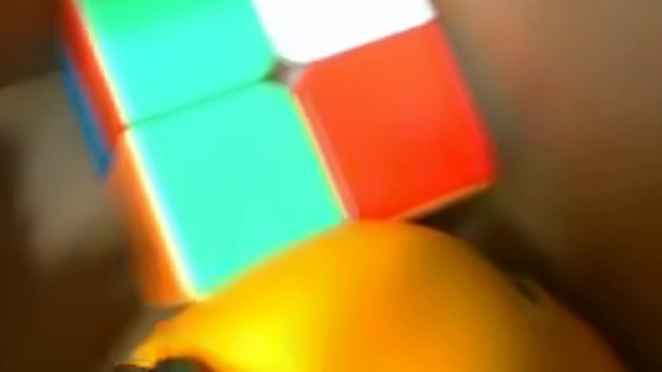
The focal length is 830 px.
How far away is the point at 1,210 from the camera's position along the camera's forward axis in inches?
5.69

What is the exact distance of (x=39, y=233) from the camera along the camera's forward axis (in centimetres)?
14.7

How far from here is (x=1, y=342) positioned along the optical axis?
0.465 ft

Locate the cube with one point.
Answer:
(271,80)

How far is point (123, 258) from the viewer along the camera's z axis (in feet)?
0.50

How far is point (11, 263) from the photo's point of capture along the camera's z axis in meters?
0.14
